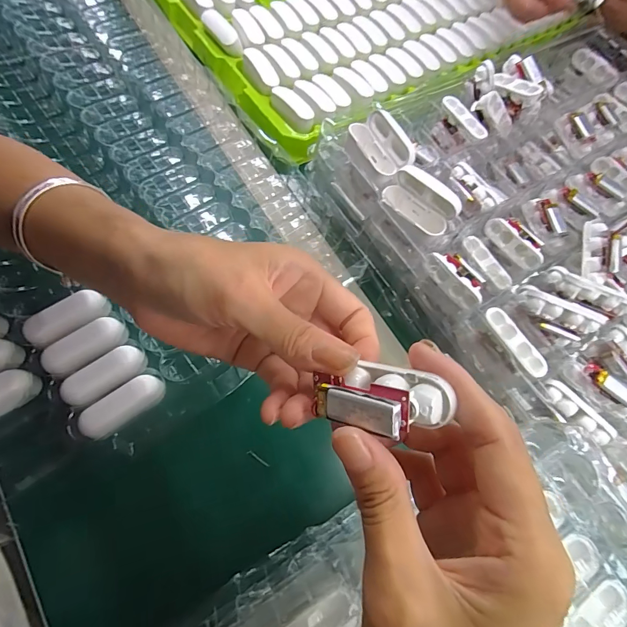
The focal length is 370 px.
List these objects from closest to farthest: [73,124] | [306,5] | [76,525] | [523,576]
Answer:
[523,576], [76,525], [73,124], [306,5]

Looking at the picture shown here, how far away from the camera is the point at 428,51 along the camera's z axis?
0.510 metres

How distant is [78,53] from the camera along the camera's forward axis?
45.8 centimetres

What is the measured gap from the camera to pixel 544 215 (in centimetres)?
37.1

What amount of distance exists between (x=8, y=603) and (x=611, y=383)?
0.498 m

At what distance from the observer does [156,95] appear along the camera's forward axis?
0.446 meters

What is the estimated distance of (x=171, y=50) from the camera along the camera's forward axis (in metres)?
0.471

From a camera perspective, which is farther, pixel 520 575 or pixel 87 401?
pixel 87 401

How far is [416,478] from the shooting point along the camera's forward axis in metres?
0.180

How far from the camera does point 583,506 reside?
0.834 ft

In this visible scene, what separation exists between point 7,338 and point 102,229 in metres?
0.192

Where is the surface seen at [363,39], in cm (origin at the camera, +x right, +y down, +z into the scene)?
(6.7, -36.8, 50.2)

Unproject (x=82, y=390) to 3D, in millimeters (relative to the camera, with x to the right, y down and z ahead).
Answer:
(-180, 60, 292)

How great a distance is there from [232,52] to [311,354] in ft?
1.529

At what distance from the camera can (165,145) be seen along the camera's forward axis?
1.399ft

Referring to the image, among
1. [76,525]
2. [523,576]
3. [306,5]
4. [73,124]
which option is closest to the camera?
[523,576]

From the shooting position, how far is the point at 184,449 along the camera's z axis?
0.312 m

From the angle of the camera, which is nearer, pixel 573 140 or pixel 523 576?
pixel 523 576

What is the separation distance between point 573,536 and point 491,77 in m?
0.425

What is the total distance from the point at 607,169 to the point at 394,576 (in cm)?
48.5

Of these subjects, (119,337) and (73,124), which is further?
(73,124)

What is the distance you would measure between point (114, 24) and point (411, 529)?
0.640m

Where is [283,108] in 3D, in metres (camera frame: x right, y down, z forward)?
(-0.035, -0.242, 0.441)
